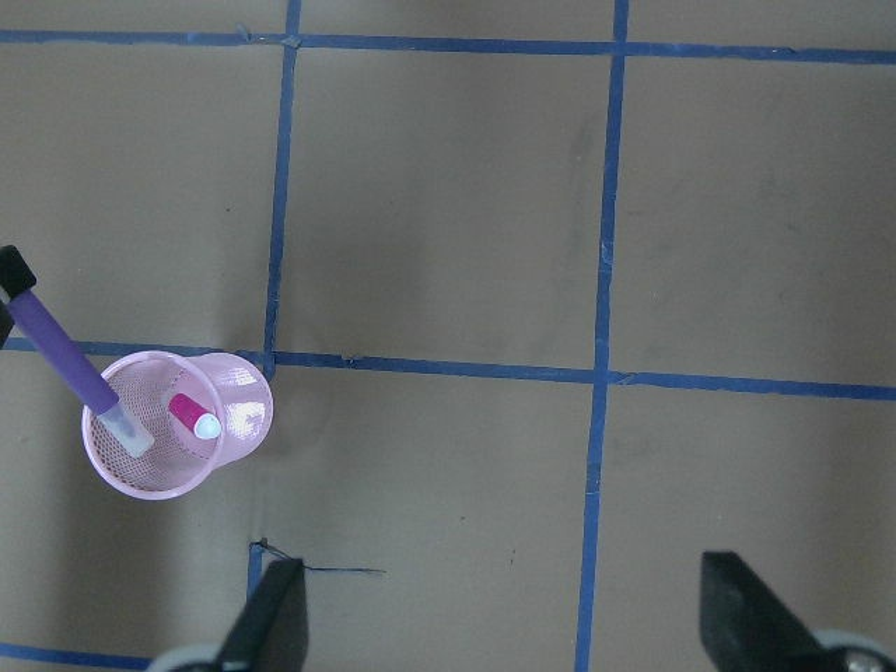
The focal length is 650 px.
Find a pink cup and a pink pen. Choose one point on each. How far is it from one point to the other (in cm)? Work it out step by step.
Pink cup: at (221, 381), depth ≈ 41.7 cm
Pink pen: at (198, 419), depth ≈ 38.2 cm
Offset in the image plane ≈ 2.0 cm
Depth offset = 41.7 - 38.2 = 3.5 cm
Total distance = sqrt(offset in the image plane^2 + depth offset^2) = sqrt(2.0^2 + 3.5^2) = 4.0 cm
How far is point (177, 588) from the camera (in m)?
0.496
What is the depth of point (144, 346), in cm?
49.8
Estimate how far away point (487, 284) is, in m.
0.482
